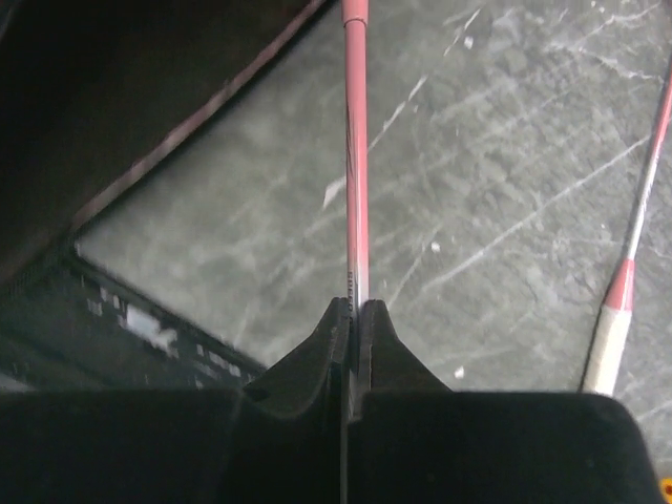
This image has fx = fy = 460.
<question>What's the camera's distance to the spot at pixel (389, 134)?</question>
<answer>297mm</answer>
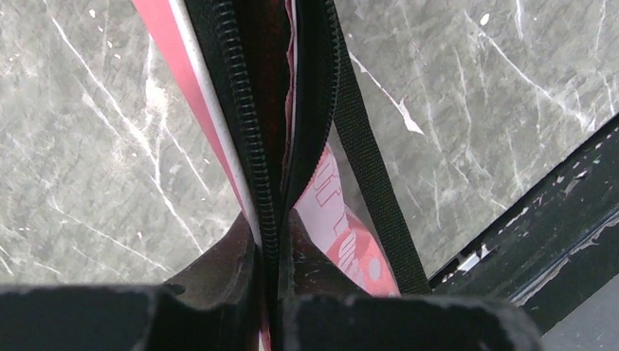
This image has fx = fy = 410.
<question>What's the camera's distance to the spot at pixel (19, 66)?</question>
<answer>253mm</answer>
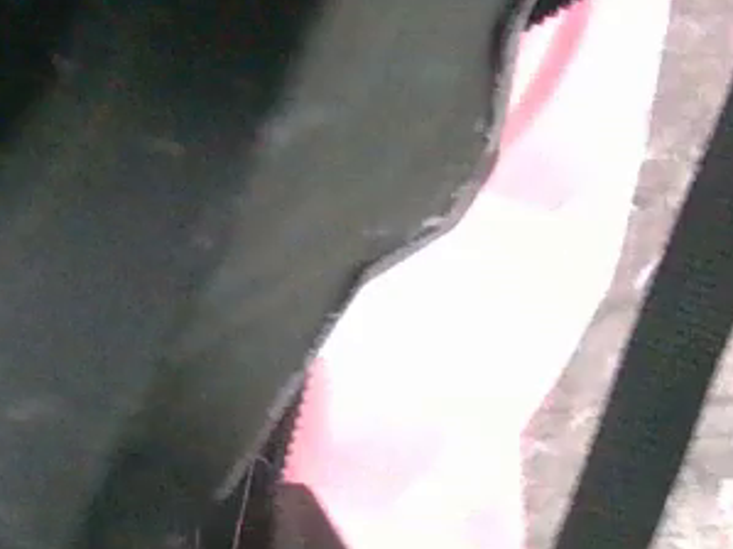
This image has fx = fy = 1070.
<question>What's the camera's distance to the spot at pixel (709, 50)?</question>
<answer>305mm</answer>
